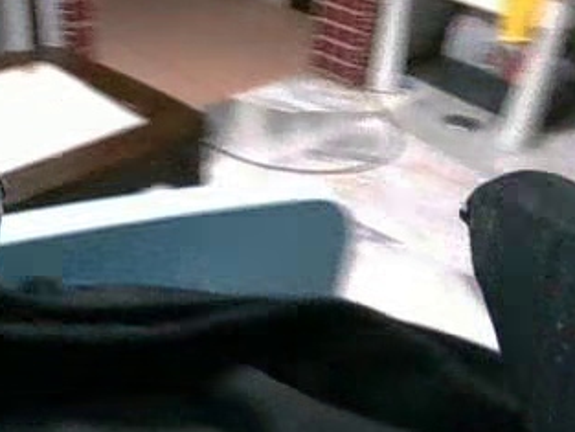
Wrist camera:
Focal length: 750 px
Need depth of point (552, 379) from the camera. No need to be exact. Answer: The depth is 9 cm.
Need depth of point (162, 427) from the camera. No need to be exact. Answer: The depth is 27 cm.
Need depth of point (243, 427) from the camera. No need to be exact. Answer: The depth is 26 cm.
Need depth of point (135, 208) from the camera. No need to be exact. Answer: The depth is 44 cm.
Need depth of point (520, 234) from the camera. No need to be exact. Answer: The depth is 9 cm.
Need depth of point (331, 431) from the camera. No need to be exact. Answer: The depth is 24 cm.
